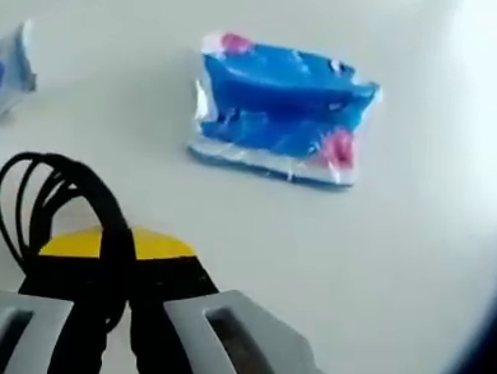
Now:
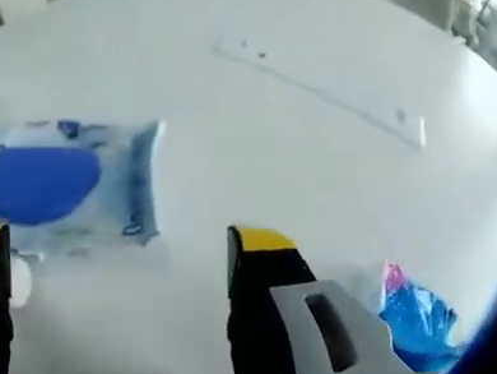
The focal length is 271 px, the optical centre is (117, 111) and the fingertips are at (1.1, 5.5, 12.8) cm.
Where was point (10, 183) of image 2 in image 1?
out of view
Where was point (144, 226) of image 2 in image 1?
[30, 77]
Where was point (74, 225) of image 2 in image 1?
out of view
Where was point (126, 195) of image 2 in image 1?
[18, 70]
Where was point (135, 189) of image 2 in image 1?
[21, 63]
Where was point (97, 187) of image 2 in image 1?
[2, 77]
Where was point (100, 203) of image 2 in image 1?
[7, 84]
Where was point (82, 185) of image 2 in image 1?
out of view
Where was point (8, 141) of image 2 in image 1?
out of view
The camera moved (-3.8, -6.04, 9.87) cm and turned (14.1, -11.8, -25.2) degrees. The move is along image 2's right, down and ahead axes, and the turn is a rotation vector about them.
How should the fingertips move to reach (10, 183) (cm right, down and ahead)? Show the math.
In image 1: out of view, so can't triangulate
Estimated depth ~ 20.5 cm
Right of the camera ~ -8.7 cm
Down from the camera ~ 5.9 cm
Offset = (right, down, depth) - fingertips = (-8.7, 5.9, 20.5) - (1.1, 5.5, 12.8) = (-9.8, 0.4, 7.7) cm
Between the fingers? no
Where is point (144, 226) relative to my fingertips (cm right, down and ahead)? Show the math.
In image 1: (30, 77)
Lens distortion: too large to triangulate
Estimated depth ~ 15.0 cm
Right of the camera ~ 1.6 cm
Down from the camera ~ 6.8 cm
Offset = (right, down, depth) - fingertips = (1.6, 6.8, 15.0) - (1.1, 5.5, 12.8) = (0.5, 1.3, 2.2) cm
Between the fingers? no
